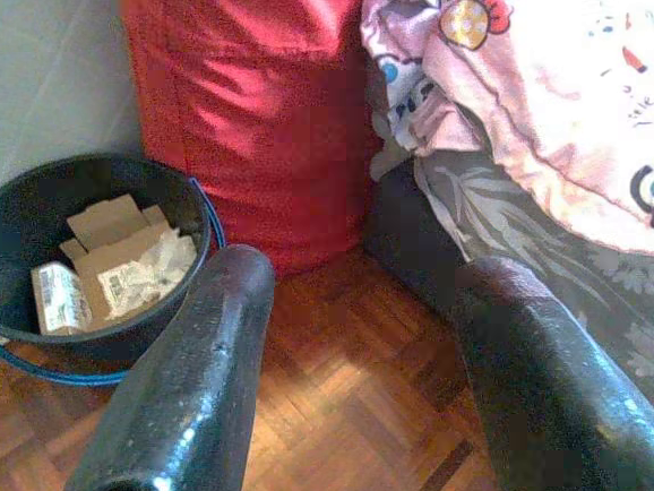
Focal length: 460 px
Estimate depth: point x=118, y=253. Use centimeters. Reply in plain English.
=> Maybe 74.0 centimeters.
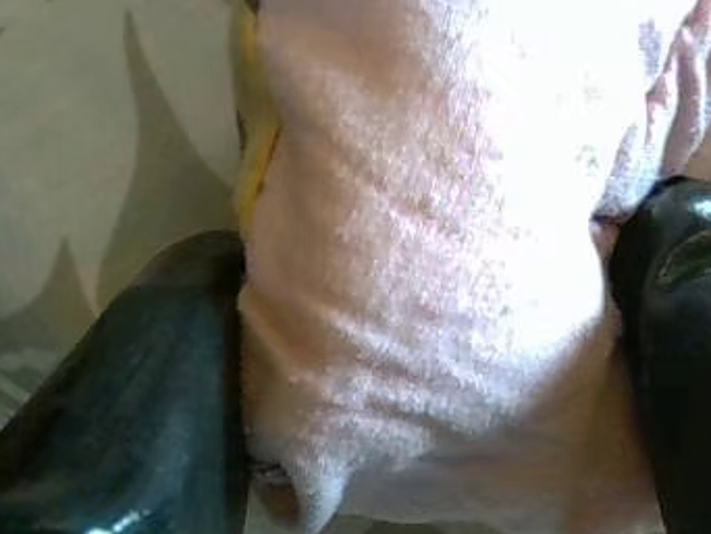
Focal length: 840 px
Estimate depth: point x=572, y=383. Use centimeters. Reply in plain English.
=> Maybe 7.8 centimeters.
